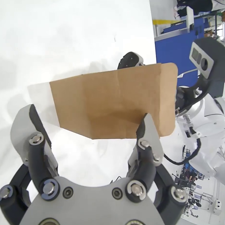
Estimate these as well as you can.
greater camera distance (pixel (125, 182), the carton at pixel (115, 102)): The carton at pixel (115, 102).
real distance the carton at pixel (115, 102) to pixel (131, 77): 3.0 cm.
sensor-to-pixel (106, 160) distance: 31.8 cm.
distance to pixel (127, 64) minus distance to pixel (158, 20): -226.3 cm.
